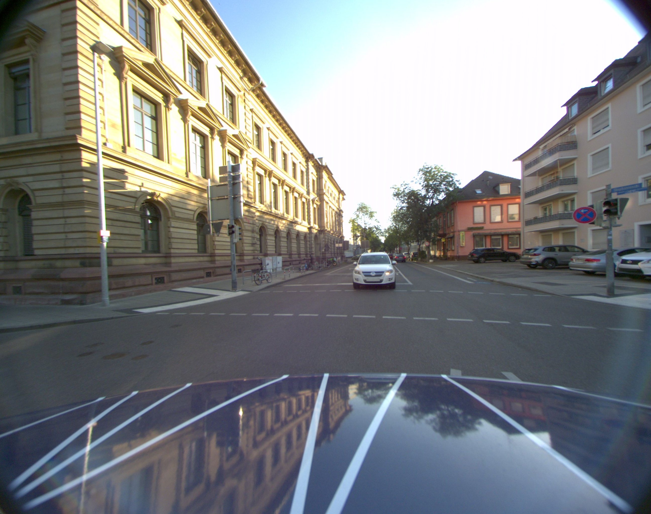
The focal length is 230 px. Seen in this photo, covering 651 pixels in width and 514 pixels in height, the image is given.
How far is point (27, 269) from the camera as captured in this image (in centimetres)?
886

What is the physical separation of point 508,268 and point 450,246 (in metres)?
18.0

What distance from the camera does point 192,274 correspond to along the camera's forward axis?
12425 millimetres

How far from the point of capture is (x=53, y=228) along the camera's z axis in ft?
27.2

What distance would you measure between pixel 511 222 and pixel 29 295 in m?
41.7

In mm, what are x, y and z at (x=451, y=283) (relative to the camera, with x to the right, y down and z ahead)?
(6691, 1280, 12292)

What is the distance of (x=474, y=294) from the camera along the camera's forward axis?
29.6 feet

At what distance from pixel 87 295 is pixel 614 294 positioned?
1828 centimetres

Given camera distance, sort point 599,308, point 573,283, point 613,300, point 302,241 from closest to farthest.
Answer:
point 599,308, point 613,300, point 573,283, point 302,241

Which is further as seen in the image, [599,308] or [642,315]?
[599,308]

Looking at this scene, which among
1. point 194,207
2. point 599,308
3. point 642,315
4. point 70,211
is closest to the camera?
point 642,315

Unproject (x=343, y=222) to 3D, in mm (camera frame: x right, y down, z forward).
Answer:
(4161, -9212, 56526)

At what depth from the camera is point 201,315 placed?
7.27 metres

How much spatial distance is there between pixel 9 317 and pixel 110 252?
309cm

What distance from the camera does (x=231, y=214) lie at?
11.1m

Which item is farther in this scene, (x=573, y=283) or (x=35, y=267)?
(x=573, y=283)

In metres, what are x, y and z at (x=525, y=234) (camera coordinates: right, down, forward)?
(20.99, -2.66, 24.16)

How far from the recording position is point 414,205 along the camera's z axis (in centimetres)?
3092

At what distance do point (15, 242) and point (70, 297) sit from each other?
3814 millimetres

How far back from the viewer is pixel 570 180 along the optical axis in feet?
58.0

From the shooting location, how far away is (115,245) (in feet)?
29.5

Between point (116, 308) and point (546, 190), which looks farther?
point (546, 190)

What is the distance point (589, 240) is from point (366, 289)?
61.0ft
